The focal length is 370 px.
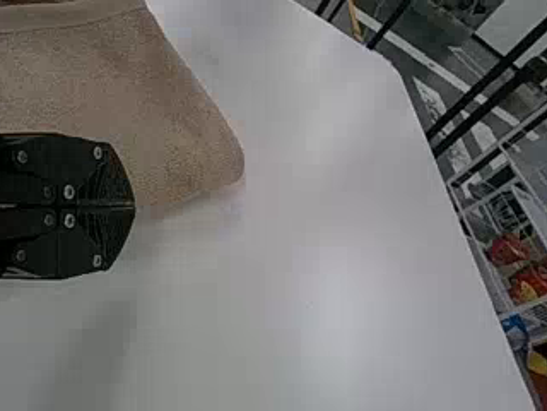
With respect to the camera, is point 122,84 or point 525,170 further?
point 525,170

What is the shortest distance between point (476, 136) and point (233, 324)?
15.208ft

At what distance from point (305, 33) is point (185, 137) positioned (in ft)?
1.588

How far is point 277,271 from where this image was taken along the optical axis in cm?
30.5

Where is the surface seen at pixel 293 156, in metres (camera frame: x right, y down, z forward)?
(0.022, -0.055, 0.422)

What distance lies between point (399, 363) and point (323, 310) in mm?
77

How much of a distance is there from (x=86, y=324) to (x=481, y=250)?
164.3cm

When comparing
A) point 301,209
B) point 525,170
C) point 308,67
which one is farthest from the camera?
point 525,170

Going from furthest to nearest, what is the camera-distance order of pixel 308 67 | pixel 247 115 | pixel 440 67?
pixel 440 67 → pixel 308 67 → pixel 247 115

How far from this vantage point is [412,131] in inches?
26.02

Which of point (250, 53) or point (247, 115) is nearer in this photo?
point (247, 115)

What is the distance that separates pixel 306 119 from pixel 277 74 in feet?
0.302

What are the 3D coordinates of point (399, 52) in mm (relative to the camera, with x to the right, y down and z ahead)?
(1612, -1971, 4812)

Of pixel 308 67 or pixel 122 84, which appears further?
pixel 308 67

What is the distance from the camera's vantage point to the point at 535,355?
1905mm

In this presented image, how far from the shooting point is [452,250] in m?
0.462

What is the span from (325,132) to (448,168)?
114.99 inches

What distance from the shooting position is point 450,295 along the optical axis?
40.2 cm

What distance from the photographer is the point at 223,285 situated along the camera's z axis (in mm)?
271

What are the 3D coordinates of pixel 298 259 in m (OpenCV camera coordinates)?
(0.021, 0.047, 0.324)

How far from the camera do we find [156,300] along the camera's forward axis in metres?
0.237

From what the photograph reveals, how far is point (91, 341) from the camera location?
0.203 meters

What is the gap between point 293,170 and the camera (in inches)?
15.99
